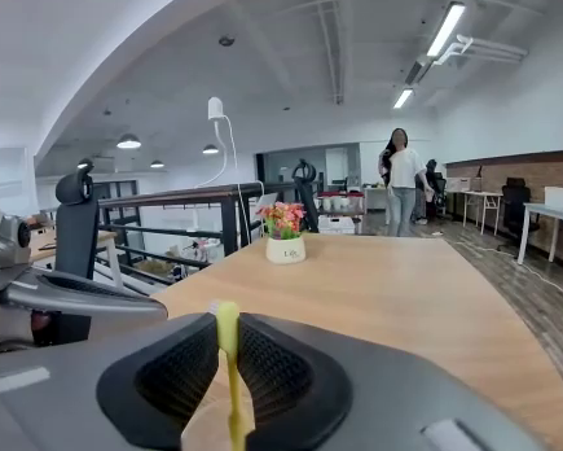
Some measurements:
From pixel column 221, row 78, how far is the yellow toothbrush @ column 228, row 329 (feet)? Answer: About 14.7 ft, straight-line.
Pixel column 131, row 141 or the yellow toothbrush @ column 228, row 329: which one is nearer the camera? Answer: The yellow toothbrush @ column 228, row 329 is the nearer one.
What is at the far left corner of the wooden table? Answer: A small pot of colorful flowers
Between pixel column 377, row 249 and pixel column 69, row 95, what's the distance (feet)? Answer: Around 9.7 ft, point to point.
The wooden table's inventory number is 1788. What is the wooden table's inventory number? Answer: 1788
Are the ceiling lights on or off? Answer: On
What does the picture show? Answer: A gripper holds a thin yellow object over a wooden table in an office, with a small flower pot on the table and a person standing in the background.
